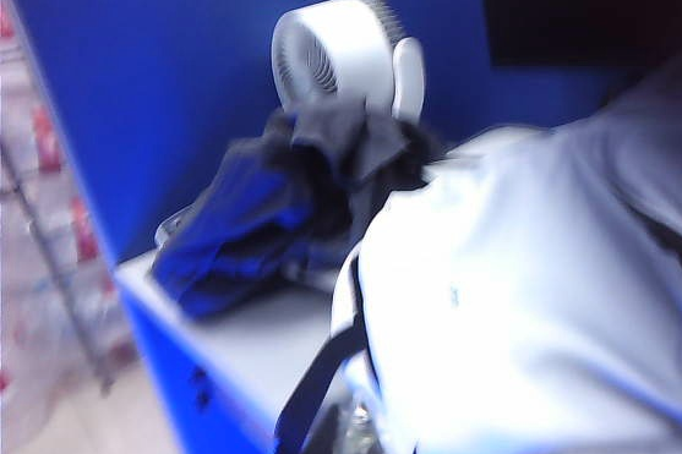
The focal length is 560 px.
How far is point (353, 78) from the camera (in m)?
0.79
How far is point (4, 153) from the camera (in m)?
1.59
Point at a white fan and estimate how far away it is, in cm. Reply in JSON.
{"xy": [344, 47], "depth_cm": 78.4}
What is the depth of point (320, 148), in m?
0.54
